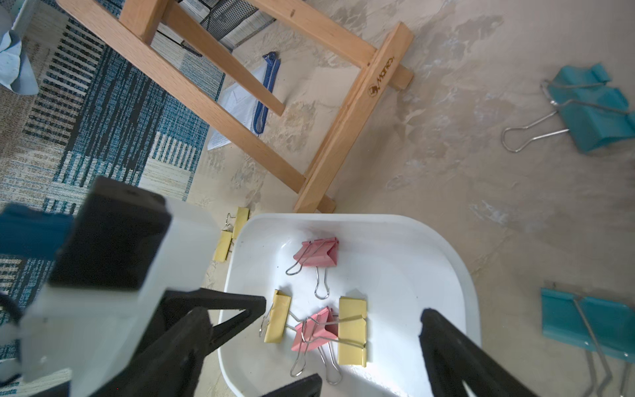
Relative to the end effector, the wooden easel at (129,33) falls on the left.
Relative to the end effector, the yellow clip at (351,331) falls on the right.
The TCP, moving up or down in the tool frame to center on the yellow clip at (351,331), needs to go 10.8cm down.
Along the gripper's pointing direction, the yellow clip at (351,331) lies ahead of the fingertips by 7.0cm.
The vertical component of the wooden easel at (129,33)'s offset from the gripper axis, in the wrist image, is 11.6cm up.
